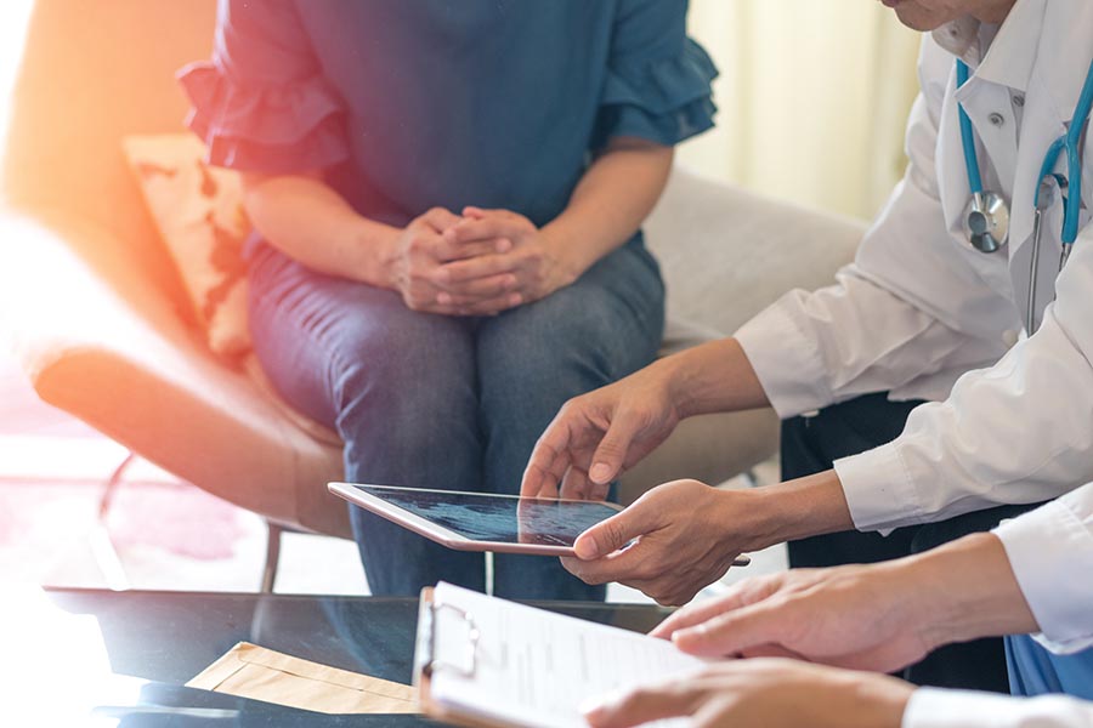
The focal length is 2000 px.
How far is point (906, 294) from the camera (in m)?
1.439
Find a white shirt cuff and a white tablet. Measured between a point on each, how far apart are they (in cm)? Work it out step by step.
White shirt cuff: at (785, 360), depth: about 141.7 cm
White tablet: at (485, 516), depth: about 123.4 cm
Gap in the image plane: about 22.8 cm
Depth gap = 141.7 - 123.4 = 18.3 cm
Total distance = sqrt(gap in the image plane^2 + depth gap^2) = sqrt(22.8^2 + 18.3^2) = 29.2 cm
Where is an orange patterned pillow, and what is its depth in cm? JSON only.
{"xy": [198, 229], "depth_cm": 170.6}
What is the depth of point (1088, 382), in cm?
118.6
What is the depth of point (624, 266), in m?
1.584
